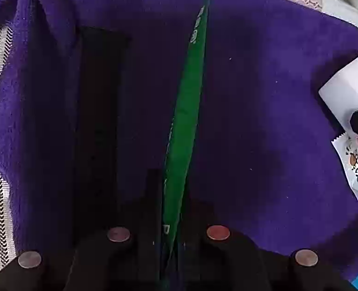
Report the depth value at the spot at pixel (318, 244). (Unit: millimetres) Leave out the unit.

189

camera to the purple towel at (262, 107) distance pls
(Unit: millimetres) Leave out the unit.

191

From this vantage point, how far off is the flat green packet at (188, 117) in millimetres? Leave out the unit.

98

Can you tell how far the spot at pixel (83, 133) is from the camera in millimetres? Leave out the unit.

135

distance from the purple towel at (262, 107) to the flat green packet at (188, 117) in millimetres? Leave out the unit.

109

